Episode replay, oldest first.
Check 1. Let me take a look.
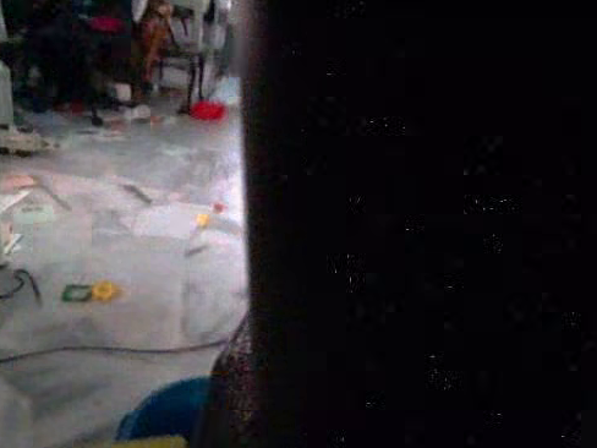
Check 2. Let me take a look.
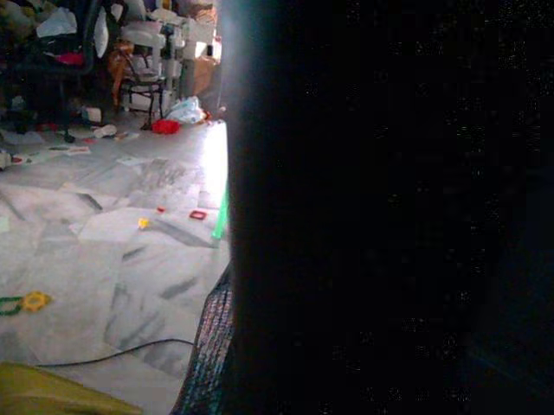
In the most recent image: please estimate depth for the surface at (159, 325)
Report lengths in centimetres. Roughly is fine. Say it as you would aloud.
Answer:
One hundred one centimetres.
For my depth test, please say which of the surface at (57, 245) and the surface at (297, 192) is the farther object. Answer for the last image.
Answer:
The surface at (57, 245).
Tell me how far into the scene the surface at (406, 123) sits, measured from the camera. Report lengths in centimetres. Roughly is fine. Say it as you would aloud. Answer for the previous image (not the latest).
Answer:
Six centimetres.
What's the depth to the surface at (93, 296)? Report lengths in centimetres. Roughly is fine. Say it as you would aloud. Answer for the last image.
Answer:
One hundred seven centimetres.
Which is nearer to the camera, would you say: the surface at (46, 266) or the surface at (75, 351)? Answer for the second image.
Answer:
The surface at (75, 351).
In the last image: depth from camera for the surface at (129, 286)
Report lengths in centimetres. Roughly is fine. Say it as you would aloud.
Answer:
One hundred thirteen centimetres.
